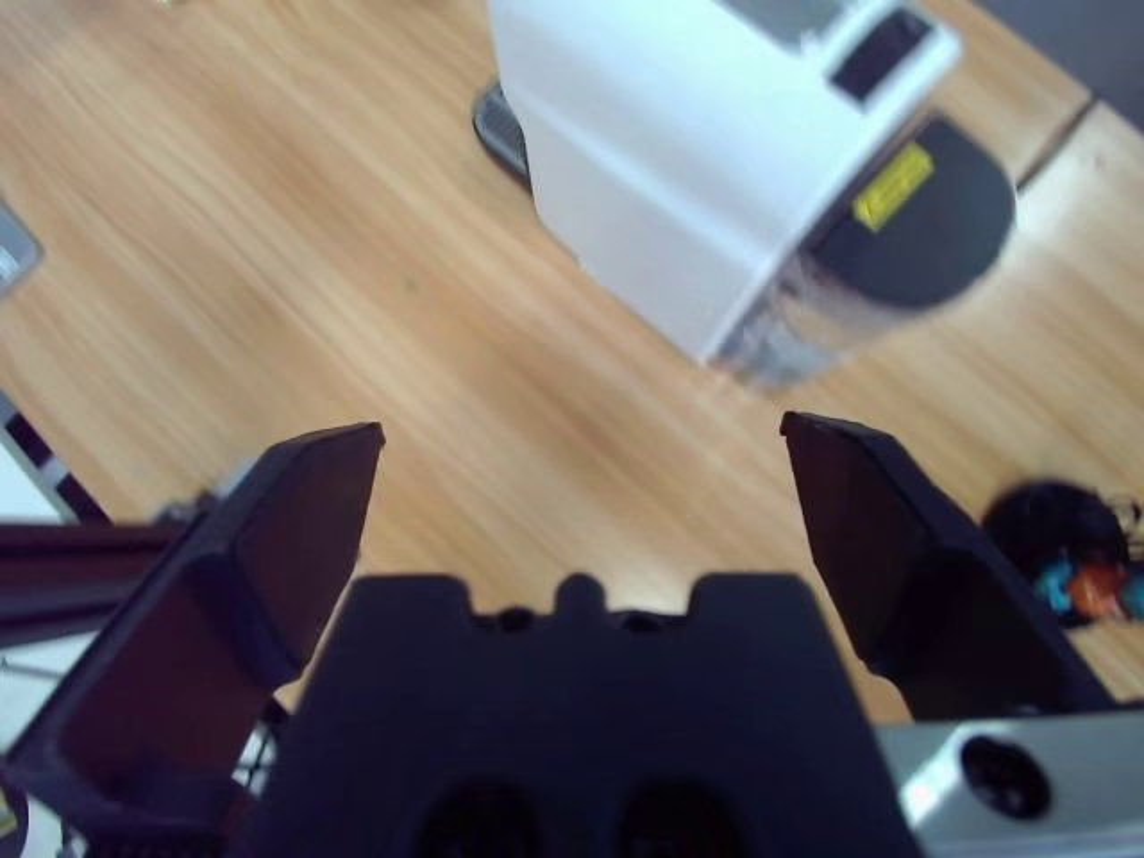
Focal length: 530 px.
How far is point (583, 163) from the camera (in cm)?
29.7
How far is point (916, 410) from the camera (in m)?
0.395
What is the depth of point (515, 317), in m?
0.405
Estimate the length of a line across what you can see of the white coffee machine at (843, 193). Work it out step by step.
Real size ≈ 27.4 cm
Edges: (533, 193), (1012, 193)
Size in pixels = 1012 - 533 = 479 px
